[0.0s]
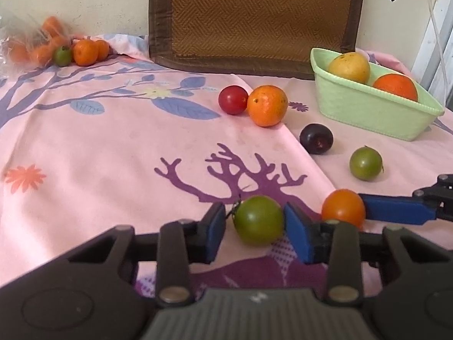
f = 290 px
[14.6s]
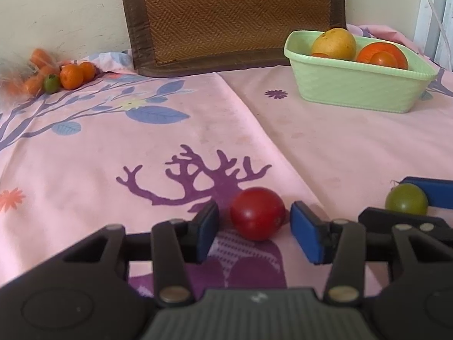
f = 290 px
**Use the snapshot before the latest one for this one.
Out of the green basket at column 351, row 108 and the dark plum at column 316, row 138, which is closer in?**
the dark plum

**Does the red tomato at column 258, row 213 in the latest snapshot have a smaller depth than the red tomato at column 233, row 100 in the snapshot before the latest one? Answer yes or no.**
yes

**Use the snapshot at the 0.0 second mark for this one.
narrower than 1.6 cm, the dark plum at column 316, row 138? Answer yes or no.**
no

